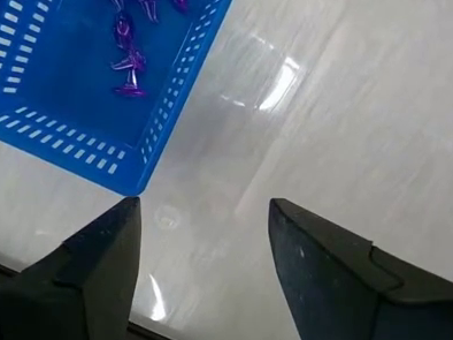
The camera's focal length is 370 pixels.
the blue basket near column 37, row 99 L-R distance from jaws (meters; count right as positive) = -0.100
